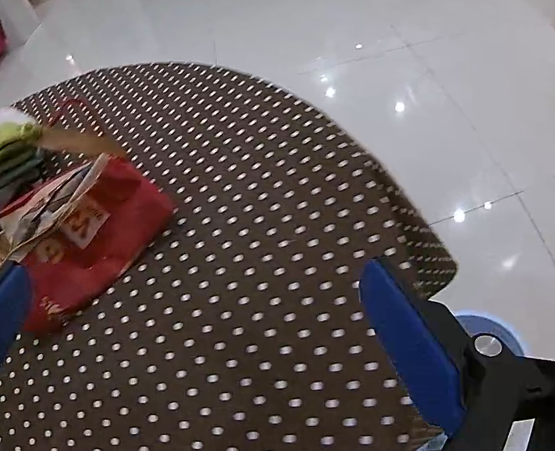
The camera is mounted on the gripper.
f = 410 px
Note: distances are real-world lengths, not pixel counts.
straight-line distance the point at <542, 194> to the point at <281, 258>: 109.2 cm
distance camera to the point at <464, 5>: 161.4 cm
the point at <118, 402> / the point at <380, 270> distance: 14.9 cm
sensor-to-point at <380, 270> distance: 11.5 cm
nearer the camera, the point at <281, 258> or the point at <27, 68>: the point at <281, 258>
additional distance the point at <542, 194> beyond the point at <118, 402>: 81.5 cm
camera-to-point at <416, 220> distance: 31.4 cm
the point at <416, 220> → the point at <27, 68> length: 276.2 cm
